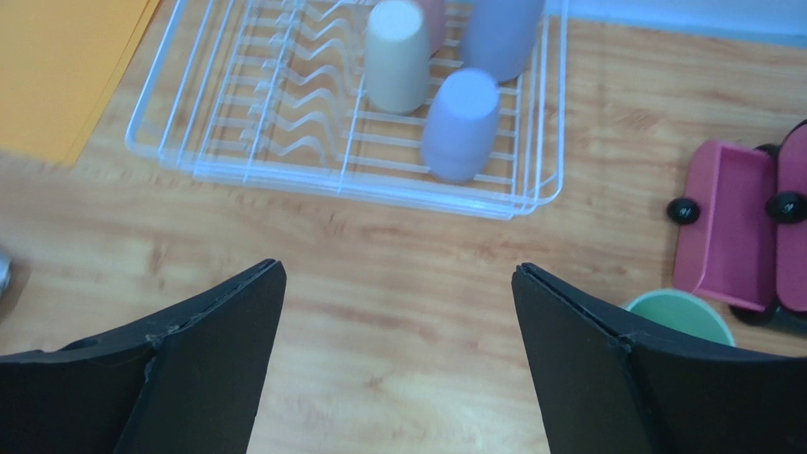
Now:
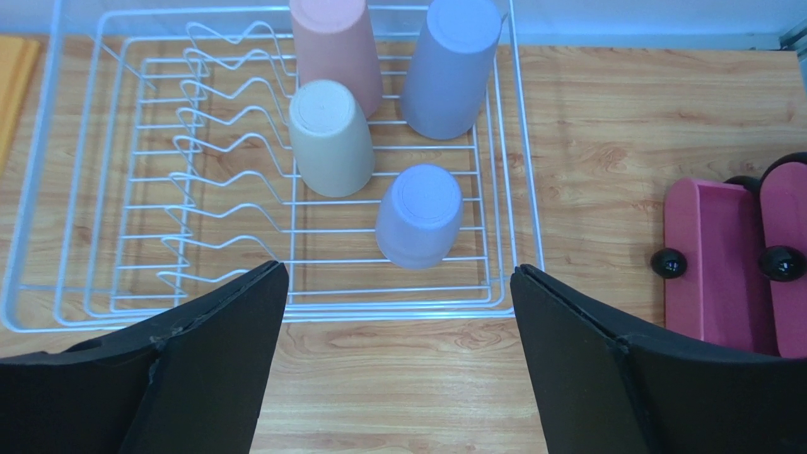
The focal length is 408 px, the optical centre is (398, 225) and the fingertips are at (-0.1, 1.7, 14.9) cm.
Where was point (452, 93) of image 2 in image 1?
[504, 30]
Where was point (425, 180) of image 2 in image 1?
[470, 83]
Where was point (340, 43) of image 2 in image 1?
out of view
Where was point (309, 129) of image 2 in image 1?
[381, 31]
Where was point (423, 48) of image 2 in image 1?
out of view
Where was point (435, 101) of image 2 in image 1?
[490, 40]
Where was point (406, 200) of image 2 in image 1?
[451, 99]
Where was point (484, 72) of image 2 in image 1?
[536, 22]
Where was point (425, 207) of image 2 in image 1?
[467, 107]
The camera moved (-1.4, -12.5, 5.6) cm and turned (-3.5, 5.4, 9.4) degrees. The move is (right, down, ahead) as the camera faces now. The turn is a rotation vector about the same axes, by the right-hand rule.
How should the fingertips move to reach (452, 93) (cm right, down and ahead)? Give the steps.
Match in image 1: (504, 30)
Lens distortion: small
Corrected for the turn = (504, 30) rotated by (3.5, -5.4, -9.4) degrees = (431, -10)
Shift in y = -10 - 93 = -103 px
Pixels from centre = -10 - 225 = -235 px
Depth = (focal length * move down - pixels from centre * move ahead) / shift = (408 * (-12.5) - (-235) * 5.6) / (-103) = (-5100 - (-1316)) / (-103) = -3784 / (-103) = 36.7 cm
Right of the camera = (x - centre x) * depth / focal length = (452 - 398) * 36.7 / 408 = 4.9 cm
Down from the camera = (y - centre y) * depth / focal length = (93 - 225) * 36.7 / 408 = -11.9 cm
From the fingertips = (right, down, depth) - fingertips = (4.9, -11.9, 36.7) - (-0.1, 1.7, 14.9) = (5.0, -13.6, 21.8) cm
Is that point where the fingertips would close? no
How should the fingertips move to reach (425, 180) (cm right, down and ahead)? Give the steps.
Match in image 1: (470, 83)
Lens distortion: small
Corrected for the turn = (470, 83) rotated by (3.5, -5.4, -9.4) degrees = (406, 49)
Shift in y = 49 - 180 = -131 px
Pixels from centre = 49 - 225 = -176 px
Depth = (focal length * move down - pixels from centre * move ahead) / shift = (408 * (-12.5) - (-176) * 5.6) / (-131) = (-5100 - (-985.6)) / (-131) = -4114.4 / (-131) = 31.4 cm
Right of the camera = (x - centre x) * depth / focal length = (425 - 398) * 31.4 / 408 = 2.1 cm
Down from the camera = (y - centre y) * depth / focal length = (180 - 225) * 31.4 / 408 = -3.5 cm
From the fingertips = (right, down, depth) - fingertips = (2.1, -3.5, 31.4) - (-0.1, 1.7, 14.9) = (2.2, -5.2, 16.5) cm
Is that point where the fingertips would close? no
